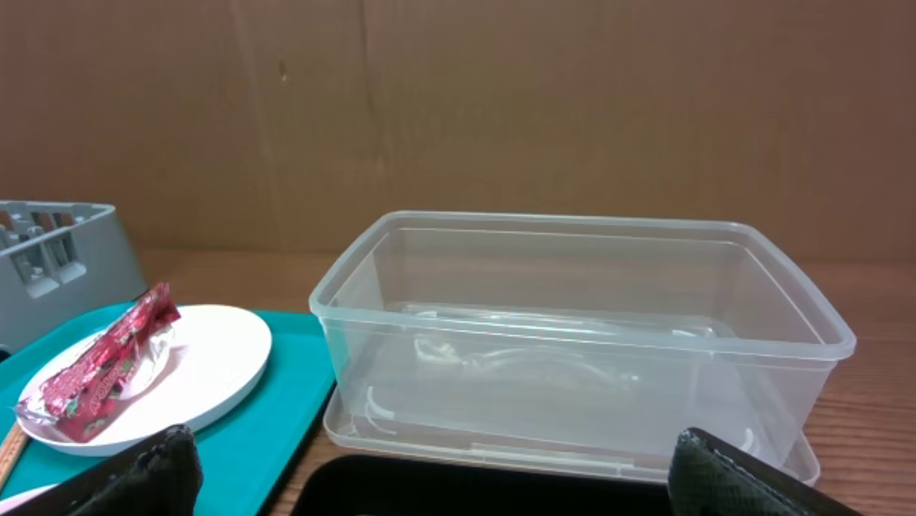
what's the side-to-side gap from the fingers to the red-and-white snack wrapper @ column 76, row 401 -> Relative to the jaws, the side-to-side position of the red-and-white snack wrapper @ column 76, row 401 is 24.9 centimetres left.
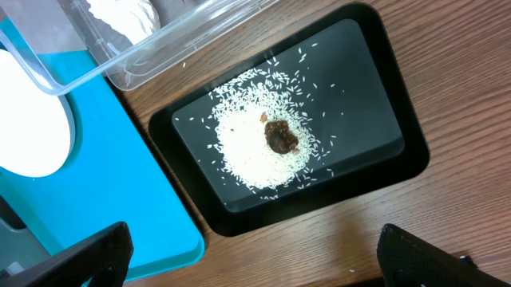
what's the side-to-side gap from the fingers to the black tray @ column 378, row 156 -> Relative to the jaws, the side-to-side position of the black tray @ column 378, row 156 is 14.8 centimetres right.
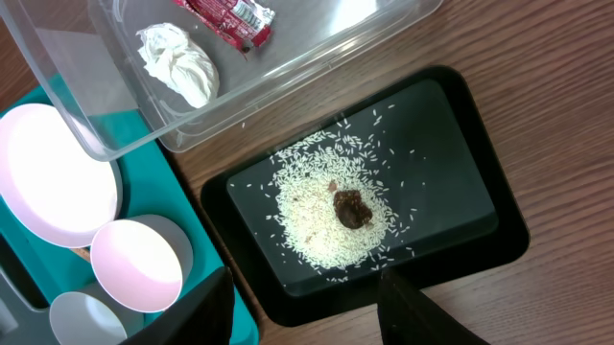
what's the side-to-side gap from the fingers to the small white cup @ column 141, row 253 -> Relative to the jaws, the side-to-side position of the small white cup @ column 141, row 253 is 20.7 centimetres left.
